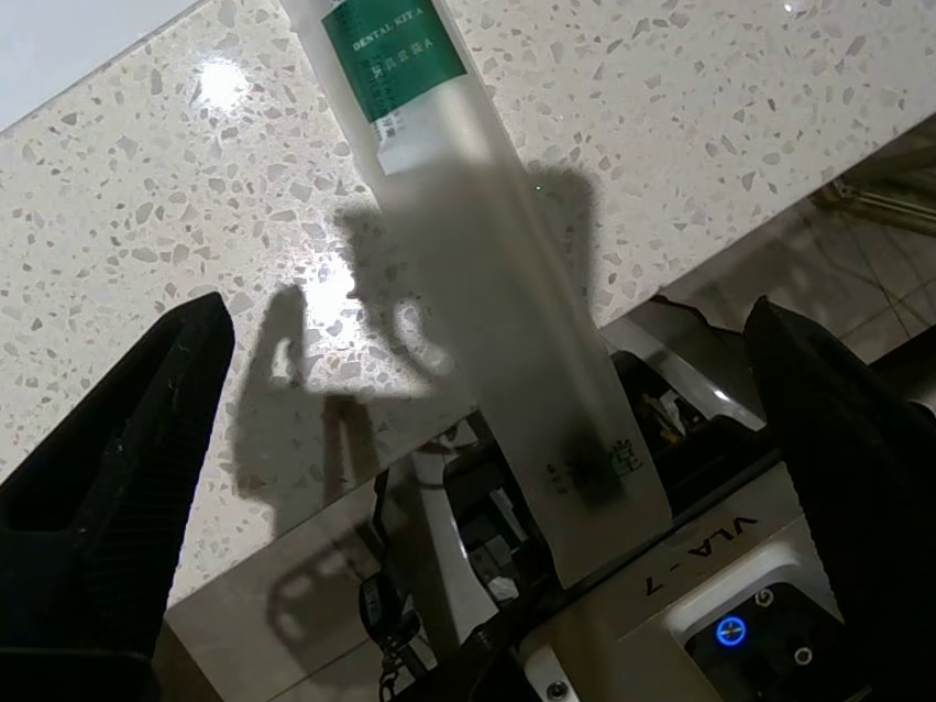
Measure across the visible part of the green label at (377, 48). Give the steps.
Real span ≈ 2.6 cm
Opposite edges: (342, 66), (439, 19)
Span in pixels = √((439 − 342)² + (66 − 19)²) = 108 px
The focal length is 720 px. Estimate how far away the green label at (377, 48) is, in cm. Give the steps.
Depth = focal length × real span / span in pixels = 720 × 2.6 / 108 = 17.3 cm
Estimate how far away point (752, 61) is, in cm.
19.1
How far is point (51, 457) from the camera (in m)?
0.090
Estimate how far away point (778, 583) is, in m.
0.321
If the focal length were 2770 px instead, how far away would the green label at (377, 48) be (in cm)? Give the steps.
Depth = focal length × real span / span in pixels = 2770 × 2.6 / 108 = 66.7 cm
